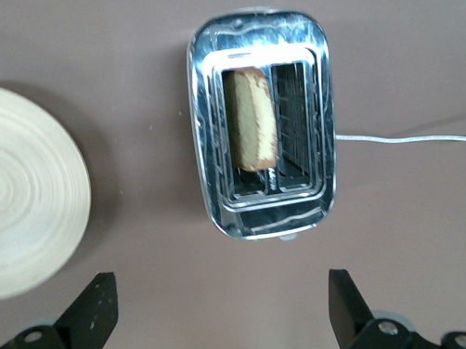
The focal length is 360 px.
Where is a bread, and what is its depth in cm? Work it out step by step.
Location: (252, 117)
Edges: (245, 68), (257, 171)
Size in pixels = sqrt((257 - 245)^2 + (171 - 68)^2) = 104 px
Physical size: about 10.2 cm
Distance from the camera = focal length * physical size / size in pixels = 360 * 10.2 / 104 = 35.3 cm
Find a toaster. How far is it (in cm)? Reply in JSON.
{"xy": [260, 218], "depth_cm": 40.2}
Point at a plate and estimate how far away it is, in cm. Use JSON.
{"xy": [4, 191], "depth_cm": 51.5}
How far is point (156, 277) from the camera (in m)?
0.58
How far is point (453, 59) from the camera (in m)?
0.60
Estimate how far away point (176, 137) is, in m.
0.55
